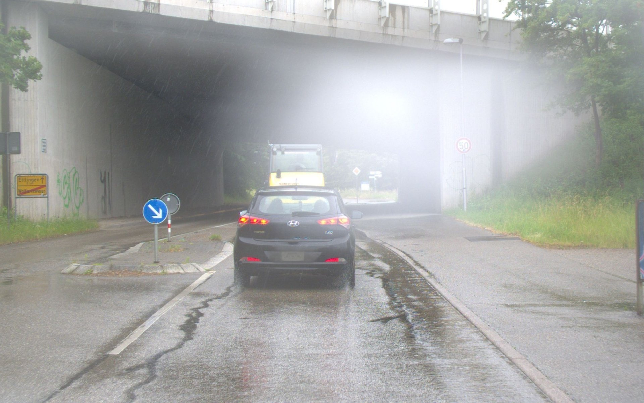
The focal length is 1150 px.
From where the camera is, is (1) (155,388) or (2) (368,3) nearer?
(1) (155,388)

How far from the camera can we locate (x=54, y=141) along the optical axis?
3892 cm

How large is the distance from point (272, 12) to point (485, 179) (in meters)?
12.2

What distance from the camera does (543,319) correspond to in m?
12.5

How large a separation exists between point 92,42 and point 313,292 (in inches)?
1211

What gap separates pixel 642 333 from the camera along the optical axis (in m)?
12.1

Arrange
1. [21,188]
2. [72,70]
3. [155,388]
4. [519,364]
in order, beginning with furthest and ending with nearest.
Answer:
1. [72,70]
2. [21,188]
3. [155,388]
4. [519,364]

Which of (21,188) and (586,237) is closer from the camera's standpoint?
(586,237)

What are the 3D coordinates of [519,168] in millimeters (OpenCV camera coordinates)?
(8498, -1209, 49068)

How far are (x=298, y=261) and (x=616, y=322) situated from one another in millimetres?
4788

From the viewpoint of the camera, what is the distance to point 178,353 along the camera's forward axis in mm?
19190

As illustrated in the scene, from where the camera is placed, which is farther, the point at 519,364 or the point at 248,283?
the point at 248,283

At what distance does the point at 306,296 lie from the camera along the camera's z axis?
15.5 metres

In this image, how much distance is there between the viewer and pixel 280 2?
41981 mm

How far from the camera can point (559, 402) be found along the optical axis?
25.7 ft

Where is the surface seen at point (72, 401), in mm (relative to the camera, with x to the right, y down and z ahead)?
(-1724, 1411, 8028)

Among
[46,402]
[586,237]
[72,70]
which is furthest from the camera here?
[72,70]

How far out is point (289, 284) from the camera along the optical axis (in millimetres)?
15578

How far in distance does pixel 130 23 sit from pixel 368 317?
30264 mm

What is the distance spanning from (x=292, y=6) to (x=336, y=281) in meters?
28.2

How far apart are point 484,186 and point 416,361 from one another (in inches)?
1533

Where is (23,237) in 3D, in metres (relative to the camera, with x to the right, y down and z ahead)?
(-7.63, 1.02, 29.64)

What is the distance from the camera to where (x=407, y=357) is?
9.97m
